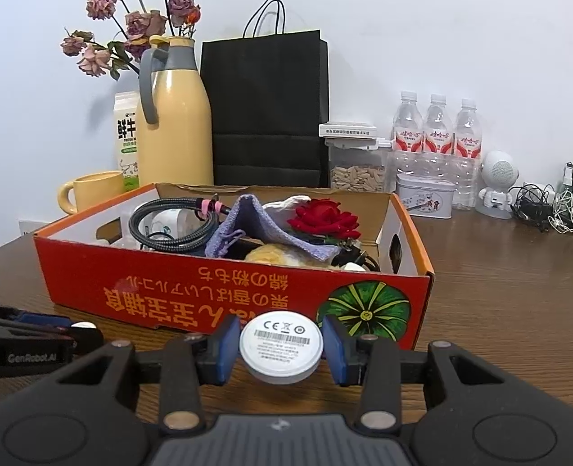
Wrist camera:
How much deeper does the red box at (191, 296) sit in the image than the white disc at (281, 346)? 9.7 cm
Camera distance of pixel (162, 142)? 50.8 cm
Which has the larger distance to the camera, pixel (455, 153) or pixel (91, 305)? Pixel (455, 153)
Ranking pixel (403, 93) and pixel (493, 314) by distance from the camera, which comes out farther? Pixel (403, 93)
